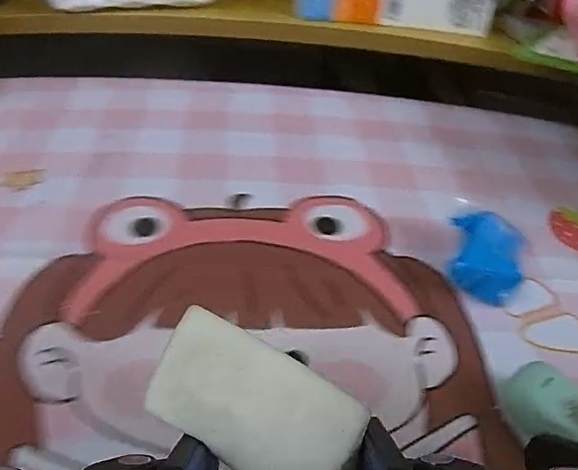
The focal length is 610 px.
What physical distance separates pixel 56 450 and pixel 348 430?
116 millimetres

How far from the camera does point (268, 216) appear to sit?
0.299 metres

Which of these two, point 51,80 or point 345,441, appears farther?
point 51,80

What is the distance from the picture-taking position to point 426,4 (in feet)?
1.365

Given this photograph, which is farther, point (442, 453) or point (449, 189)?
point (449, 189)

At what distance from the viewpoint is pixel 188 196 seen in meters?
0.305

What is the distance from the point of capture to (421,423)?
8.32 inches

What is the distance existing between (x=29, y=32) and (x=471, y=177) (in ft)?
1.045

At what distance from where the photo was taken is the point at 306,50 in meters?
0.440

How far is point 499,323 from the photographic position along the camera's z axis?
0.257 m

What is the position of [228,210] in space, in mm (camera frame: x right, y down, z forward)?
(-29, -12, 299)

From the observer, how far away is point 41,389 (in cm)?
20.4

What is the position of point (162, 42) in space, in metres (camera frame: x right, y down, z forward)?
(-0.094, -0.145, 0.436)

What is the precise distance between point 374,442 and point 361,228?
0.188 metres

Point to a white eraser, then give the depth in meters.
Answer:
(256,408), 0.125 meters

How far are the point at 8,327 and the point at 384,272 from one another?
16.5 centimetres

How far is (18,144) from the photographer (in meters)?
0.329

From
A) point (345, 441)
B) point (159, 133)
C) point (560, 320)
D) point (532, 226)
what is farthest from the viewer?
point (159, 133)
